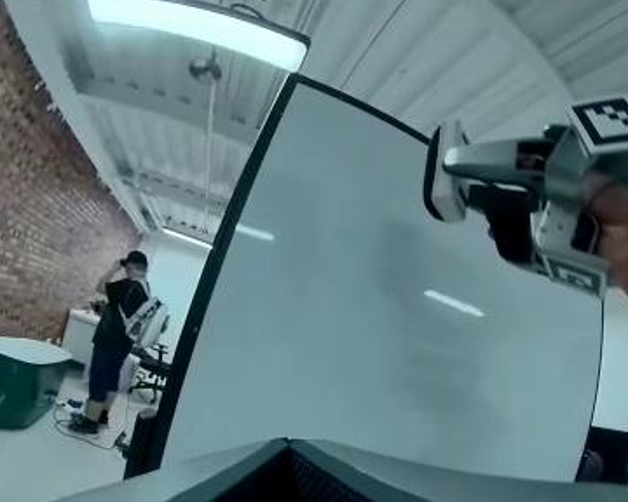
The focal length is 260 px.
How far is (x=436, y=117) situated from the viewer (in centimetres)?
171.9

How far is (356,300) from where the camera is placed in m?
0.389

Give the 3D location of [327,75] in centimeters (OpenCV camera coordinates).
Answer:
(10.2, -117.6, 165.8)

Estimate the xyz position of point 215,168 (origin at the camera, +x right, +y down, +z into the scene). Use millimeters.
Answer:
(-1125, -993, 2953)

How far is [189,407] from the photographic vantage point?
28.5 cm

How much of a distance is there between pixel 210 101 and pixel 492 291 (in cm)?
200.5

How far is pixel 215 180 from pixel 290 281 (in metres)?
3.216

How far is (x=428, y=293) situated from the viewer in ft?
1.419

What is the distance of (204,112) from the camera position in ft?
6.914

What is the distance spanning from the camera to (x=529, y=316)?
0.513m

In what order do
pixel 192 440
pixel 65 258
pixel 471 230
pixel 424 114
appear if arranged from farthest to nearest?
pixel 65 258
pixel 424 114
pixel 471 230
pixel 192 440

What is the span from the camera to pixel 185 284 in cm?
399.0

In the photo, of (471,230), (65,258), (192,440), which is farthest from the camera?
(65,258)

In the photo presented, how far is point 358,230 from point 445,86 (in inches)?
64.73

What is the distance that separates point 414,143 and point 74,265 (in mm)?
3662

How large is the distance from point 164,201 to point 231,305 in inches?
160.23

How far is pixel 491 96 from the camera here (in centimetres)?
142.0

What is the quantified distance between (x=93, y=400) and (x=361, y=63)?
3.282 m

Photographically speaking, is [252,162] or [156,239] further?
[156,239]

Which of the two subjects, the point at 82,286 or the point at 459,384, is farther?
the point at 82,286

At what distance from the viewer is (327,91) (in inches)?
18.52

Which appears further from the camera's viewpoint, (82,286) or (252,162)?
(82,286)

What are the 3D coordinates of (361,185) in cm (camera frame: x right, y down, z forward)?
(8.1, -11.1, 44.8)
